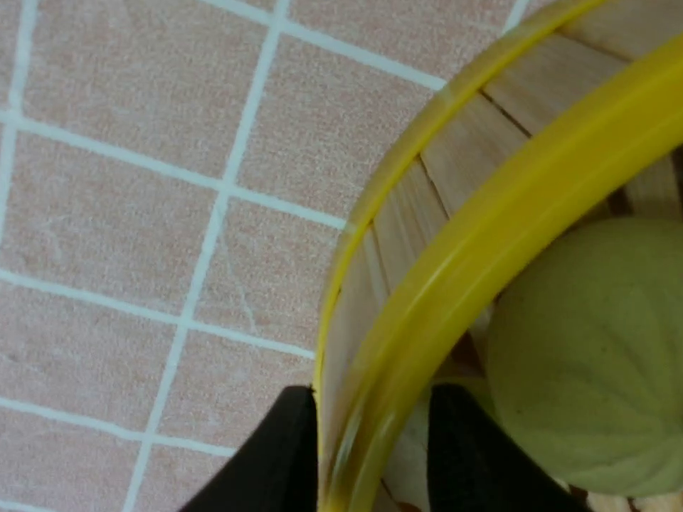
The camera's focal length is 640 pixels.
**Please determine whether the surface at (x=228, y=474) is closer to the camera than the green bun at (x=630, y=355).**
Yes.

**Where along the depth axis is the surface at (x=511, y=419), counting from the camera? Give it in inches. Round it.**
5 in.

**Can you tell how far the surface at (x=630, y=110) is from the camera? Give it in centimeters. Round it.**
9 cm.

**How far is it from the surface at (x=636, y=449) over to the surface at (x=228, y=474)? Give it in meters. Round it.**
0.07 m.

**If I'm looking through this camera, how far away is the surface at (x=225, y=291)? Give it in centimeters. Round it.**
17 cm.

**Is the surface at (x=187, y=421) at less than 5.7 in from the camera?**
No.

